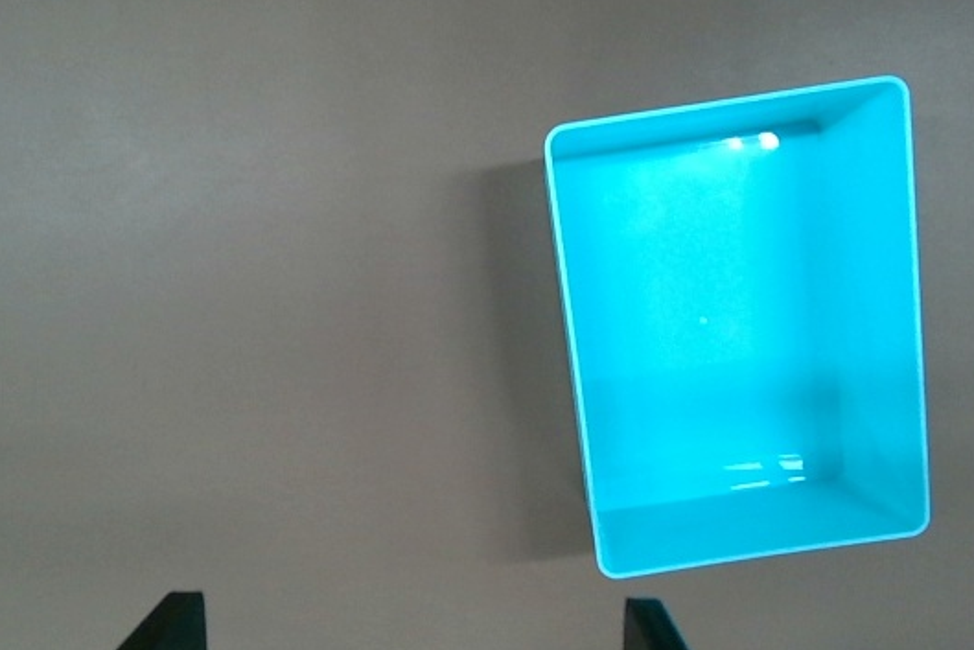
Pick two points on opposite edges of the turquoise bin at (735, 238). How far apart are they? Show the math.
True span ≈ 25.2 cm
Opposite edges: (570, 350), (919, 306)
Apparent span = √((919 - 570)² + (350 - 306)²) = 352 px
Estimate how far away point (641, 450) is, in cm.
60.3
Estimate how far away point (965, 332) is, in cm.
58.8
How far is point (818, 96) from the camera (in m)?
0.478
